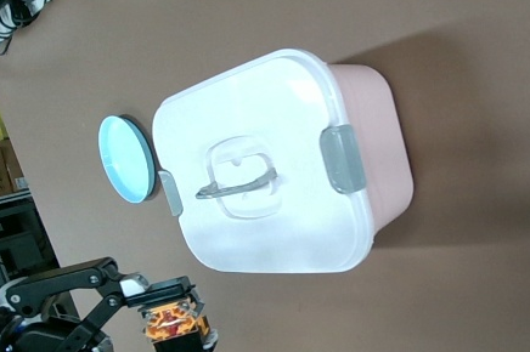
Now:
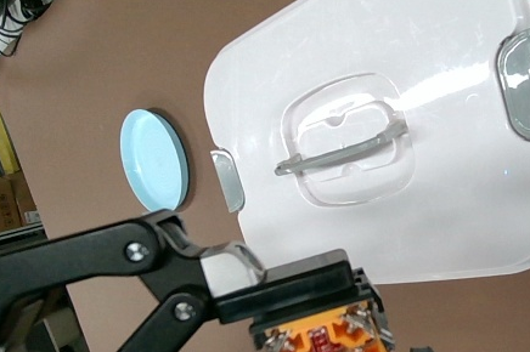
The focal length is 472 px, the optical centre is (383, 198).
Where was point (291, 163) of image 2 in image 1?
[207, 190]
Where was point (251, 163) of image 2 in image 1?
[186, 183]
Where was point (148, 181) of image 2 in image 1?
[123, 174]
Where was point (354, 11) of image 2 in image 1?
[242, 95]
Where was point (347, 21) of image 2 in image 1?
[239, 100]
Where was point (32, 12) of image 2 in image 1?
[21, 21]
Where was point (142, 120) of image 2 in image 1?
[116, 125]
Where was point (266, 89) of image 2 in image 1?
[193, 135]
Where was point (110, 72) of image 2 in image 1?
[89, 81]
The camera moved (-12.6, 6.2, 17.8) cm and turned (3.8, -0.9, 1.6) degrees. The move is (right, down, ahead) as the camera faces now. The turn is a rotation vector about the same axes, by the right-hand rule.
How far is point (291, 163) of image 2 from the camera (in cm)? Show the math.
Match in image 1: (207, 190)
Lens distortion: small
With the camera's turn undone = (207, 190) rotated by (-3.8, 0.9, -1.6) degrees = (215, 226)
Shift in x = 215 - 291 = -76 px
Pixels from centre = 215 - 383 = -168 px
Depth = (focal length * move right - pixels from centre * move ahead) / shift = (472 * (-12.6) - (-168) * 17.8) / (-76) = (-5947.2 - (-2990.4)) / (-76) = -2956.8 / (-76) = 38.9 cm
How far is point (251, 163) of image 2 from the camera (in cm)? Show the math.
Match in image 1: (186, 183)
Lens distortion: small
With the camera's turn undone = (186, 183) rotated by (-3.8, 0.9, -1.6) degrees = (195, 220)
Shift in y = 220 - 163 = 57 px
Pixels from centre = 220 - 198 = 22 px
Depth = (focal length * move down - pixels from centre * move ahead) / shift = (472 * 6.2 - 22 * 17.8) / 57 = (2926.4 - 391.6) / 57 = 2534.8 / 57 = 44.5 cm
